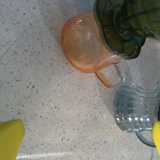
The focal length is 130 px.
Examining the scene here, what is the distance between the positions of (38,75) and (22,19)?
83mm

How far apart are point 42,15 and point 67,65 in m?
0.088

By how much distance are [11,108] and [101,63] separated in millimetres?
143

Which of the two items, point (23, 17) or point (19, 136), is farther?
point (23, 17)

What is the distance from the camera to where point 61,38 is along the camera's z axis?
214mm

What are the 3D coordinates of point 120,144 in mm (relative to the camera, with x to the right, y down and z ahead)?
(93, 146, 288)

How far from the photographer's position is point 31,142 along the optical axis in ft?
0.606

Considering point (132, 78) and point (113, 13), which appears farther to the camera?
point (132, 78)

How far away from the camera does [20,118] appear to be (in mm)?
179

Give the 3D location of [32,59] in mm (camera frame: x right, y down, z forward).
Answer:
(-70, -30, 192)

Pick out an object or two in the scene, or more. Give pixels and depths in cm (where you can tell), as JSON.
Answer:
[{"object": "dripper", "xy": [129, 23], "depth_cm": 14.0}, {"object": "clear ribbed cup", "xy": [136, 108]}]

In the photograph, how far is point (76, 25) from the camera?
0.225 m

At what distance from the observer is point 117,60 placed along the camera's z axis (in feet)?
0.601

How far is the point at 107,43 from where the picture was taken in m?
0.149

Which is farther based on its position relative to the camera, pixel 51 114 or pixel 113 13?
pixel 51 114

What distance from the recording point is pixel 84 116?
0.781 ft

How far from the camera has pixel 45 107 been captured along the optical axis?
199 millimetres

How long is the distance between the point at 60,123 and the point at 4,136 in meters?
0.141
